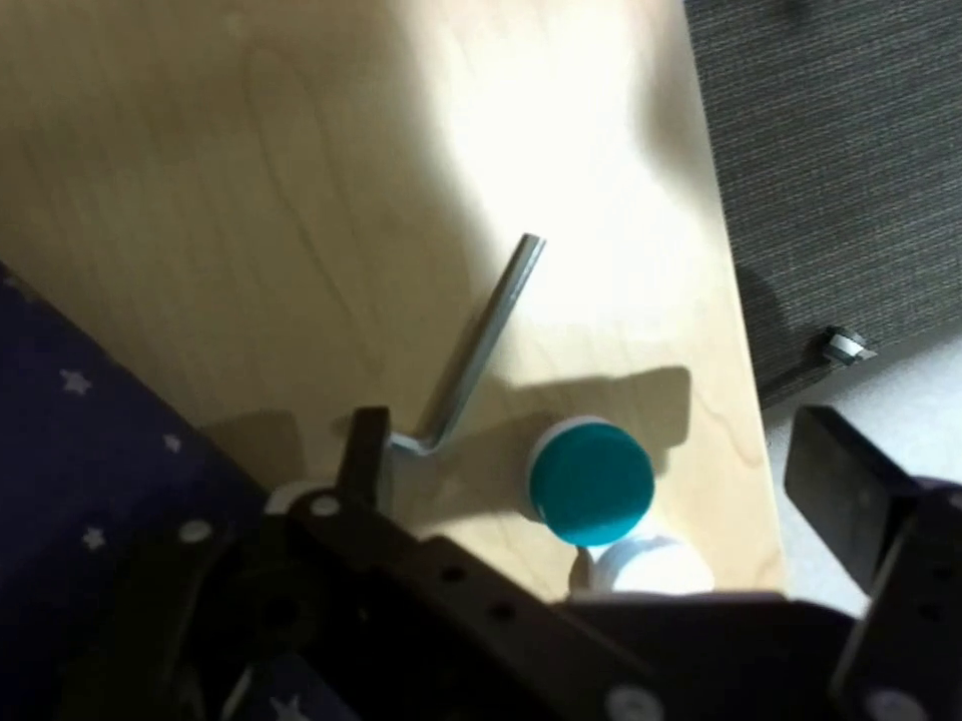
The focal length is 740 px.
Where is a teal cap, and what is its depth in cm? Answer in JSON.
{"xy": [592, 482], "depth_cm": 17.9}
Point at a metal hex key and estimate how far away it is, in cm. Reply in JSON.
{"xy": [472, 362], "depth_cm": 17.8}
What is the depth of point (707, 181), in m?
0.180
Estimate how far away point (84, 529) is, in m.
0.119
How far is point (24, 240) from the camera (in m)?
0.150
